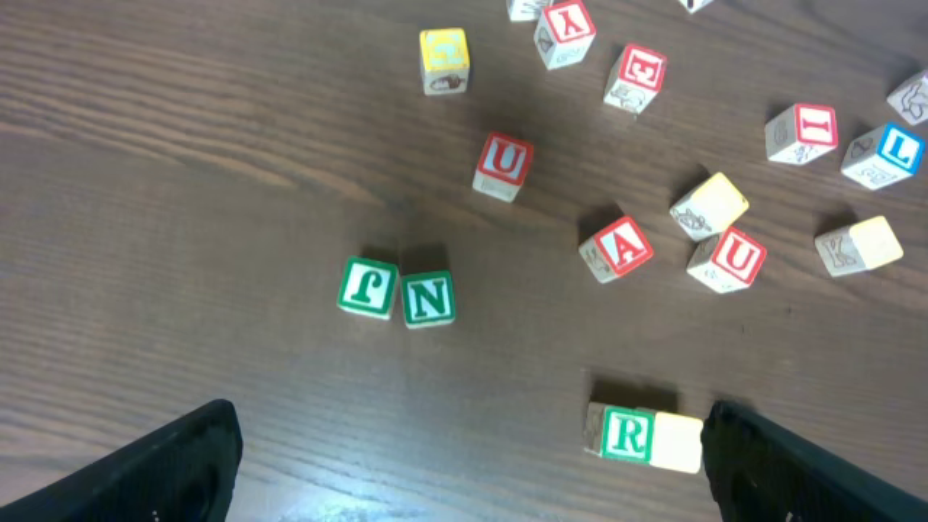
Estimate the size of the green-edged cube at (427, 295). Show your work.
Physical span ~ 3.0 cm
Opposite edges: (425, 273), (431, 324)
Span in pixels = sqrt((431 - 425)**2 + (324 - 273)**2) = 51 px
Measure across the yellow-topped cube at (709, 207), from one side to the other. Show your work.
Physical span ~ 3.1 cm
Opposite edges: (694, 189), (726, 227)
Span in pixels = sqrt((726 - 694)**2 + (227 - 189)**2) = 50 px
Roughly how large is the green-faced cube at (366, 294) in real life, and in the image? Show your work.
Physical span ~ 3.1 cm
Opposite edges: (363, 313), (374, 261)
Span in pixels = sqrt((374 - 363)**2 + (313 - 261)**2) = 53 px
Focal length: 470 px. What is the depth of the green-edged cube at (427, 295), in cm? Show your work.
Distance = focal length * physical span / span in pixels = 470 * 3.0 / 51 = 27.6 cm
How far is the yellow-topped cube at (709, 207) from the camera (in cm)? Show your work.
Distance = focal length * physical span / span in pixels = 470 * 3.1 / 50 = 29.1 cm
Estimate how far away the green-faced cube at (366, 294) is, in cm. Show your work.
Distance = focal length * physical span / span in pixels = 470 * 3.1 / 53 = 27.5 cm
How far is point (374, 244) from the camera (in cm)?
31.0
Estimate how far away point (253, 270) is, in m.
0.30
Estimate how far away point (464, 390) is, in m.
0.30
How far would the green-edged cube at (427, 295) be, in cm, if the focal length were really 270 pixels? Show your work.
Distance = focal length * physical span / span in pixels = 270 * 3.0 / 51 = 15.9 cm
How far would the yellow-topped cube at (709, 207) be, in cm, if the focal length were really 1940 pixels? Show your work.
Distance = focal length * physical span / span in pixels = 1940 * 3.1 / 50 = 120.3 cm
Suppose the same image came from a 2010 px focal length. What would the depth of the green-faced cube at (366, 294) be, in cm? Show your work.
Distance = focal length * physical span / span in pixels = 2010 * 3.1 / 53 = 117.6 cm
